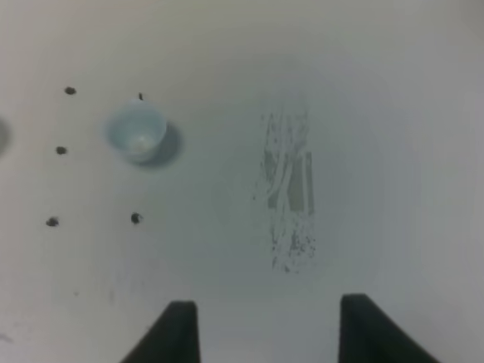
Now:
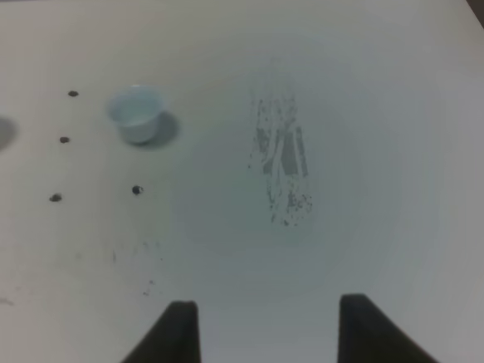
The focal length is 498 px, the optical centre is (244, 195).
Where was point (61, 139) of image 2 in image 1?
[58, 150]
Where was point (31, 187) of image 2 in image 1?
[26, 207]
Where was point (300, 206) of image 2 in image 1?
[302, 250]
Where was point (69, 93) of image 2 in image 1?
[65, 90]
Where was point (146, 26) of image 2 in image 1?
[152, 6]
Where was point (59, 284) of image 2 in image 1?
[55, 325]
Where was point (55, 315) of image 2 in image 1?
[51, 359]
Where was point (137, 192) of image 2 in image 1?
[136, 220]
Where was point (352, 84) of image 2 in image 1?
[370, 100]
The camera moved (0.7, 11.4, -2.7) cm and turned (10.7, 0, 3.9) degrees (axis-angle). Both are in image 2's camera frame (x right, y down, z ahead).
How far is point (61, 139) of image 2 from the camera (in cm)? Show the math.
Match in image 1: (58, 150)
Lens distortion: small
Corrected for the turn = (58, 150) rotated by (-10.7, 0, -3.9) degrees = (58, 256)
Shift in y = 256 − 139 = 117 px
Pixels from centre = 256 − 195 = 61 px
Depth = (focal length × move down − pixels from centre × move ahead) ÷ shift = (498 × 11.4 − 61 × (-2.7)) ÷ 117 = (5677.2 − (-164.7)) ÷ 117 = 5841.9 ÷ 117 = 49.9 cm
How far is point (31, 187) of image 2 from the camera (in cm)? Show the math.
Match in image 1: (26, 207)
Lens distortion: small
Corrected for the turn = (26, 207) rotated by (-10.7, 0, -3.9) degrees = (25, 317)
Shift in y = 317 − 187 = 130 px
Pixels from centre = 317 − 195 = 122 px
Depth = (focal length × move down − pixels from centre × move ahead) ÷ shift = (498 × 11.4 − 122 × (-2.7)) ÷ 130 = (5677.2 − (-329.4)) ÷ 130 = 6006.6 ÷ 130 = 46.2 cm
